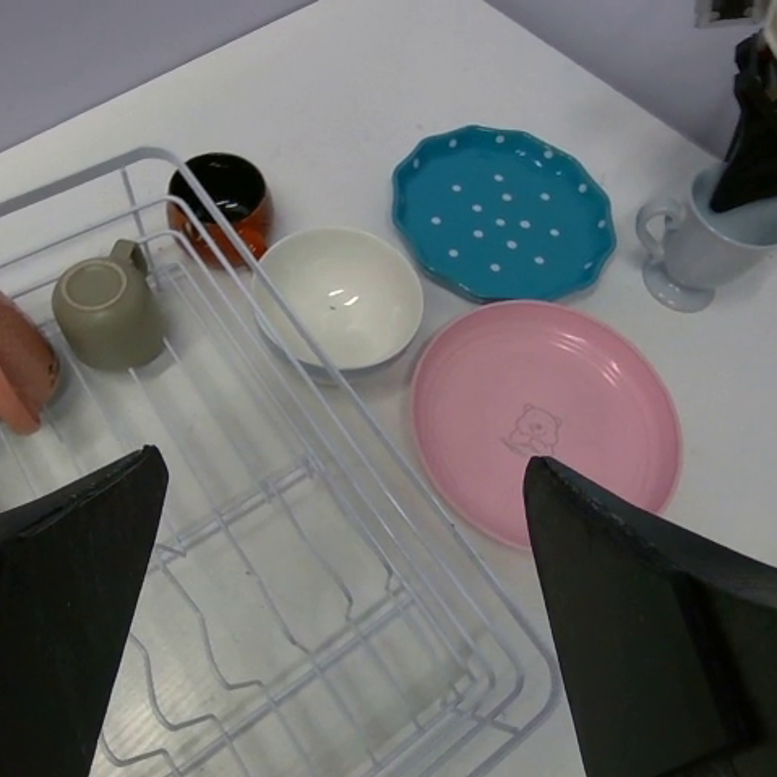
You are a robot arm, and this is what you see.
Q1. Locate the grey-beige mug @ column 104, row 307 in 3D relative to the camera. Output x, y, z in cm, where the axes are x forward, y left, z up.
A1. [39.3, 16.3, 5.3]

